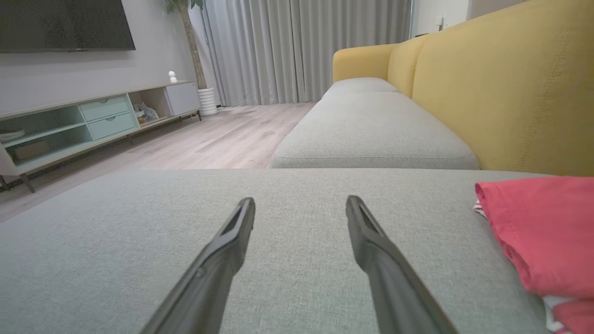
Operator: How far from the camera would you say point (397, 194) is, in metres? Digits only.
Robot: 0.32
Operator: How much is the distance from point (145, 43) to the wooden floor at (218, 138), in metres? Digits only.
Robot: 1.52
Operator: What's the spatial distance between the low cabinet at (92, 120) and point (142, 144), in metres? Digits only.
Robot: 0.47
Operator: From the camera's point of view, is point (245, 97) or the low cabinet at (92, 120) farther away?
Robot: point (245, 97)
